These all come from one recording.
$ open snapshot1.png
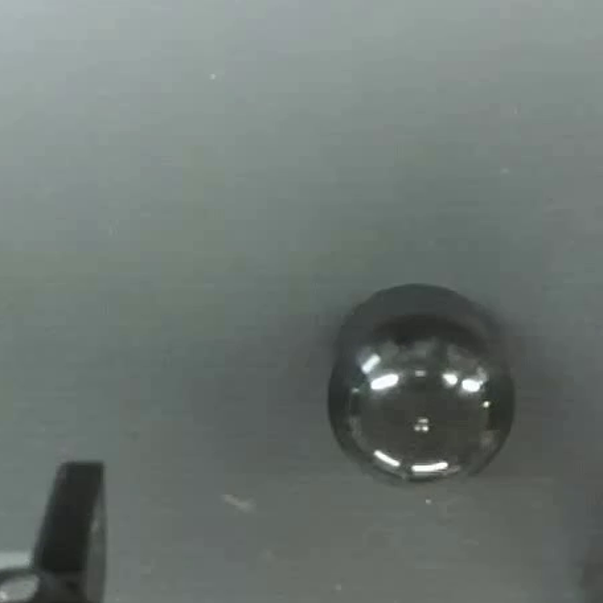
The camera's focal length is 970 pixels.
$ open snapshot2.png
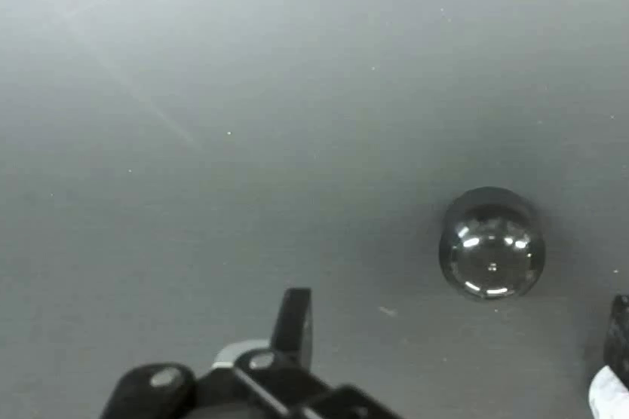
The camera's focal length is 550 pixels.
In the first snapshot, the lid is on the right.
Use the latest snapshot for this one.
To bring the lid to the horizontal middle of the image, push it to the left.
